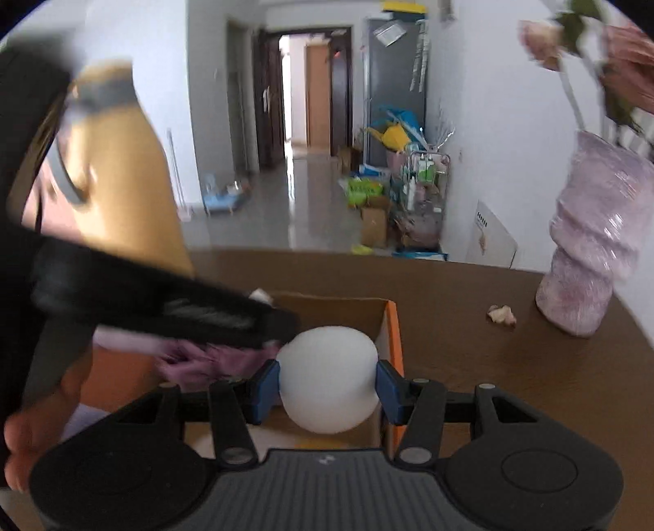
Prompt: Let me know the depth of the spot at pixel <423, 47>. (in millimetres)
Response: The depth is 1888 millimetres.

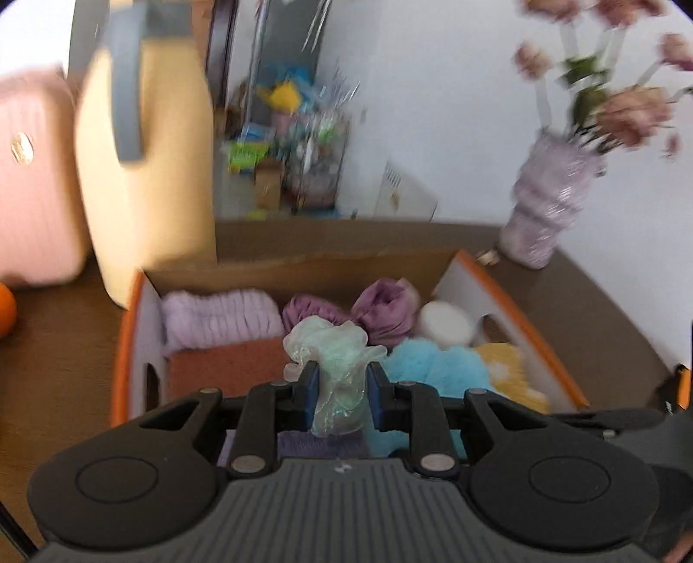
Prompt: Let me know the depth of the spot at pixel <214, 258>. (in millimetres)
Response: The depth is 329 millimetres.

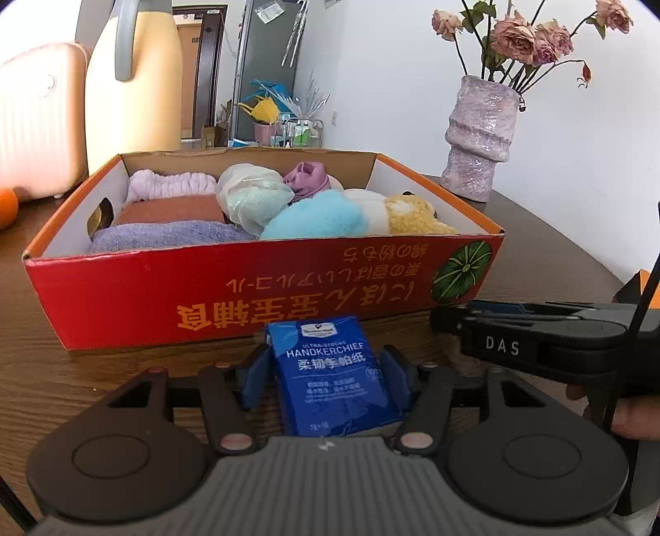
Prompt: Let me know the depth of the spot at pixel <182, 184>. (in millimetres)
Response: The depth is 278 millimetres.

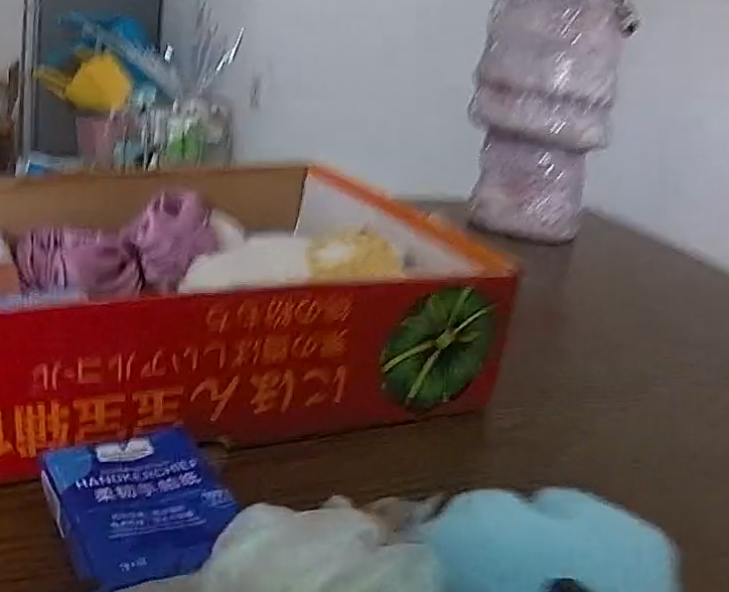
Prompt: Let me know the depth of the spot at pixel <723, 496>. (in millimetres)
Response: The depth is 309 millimetres.

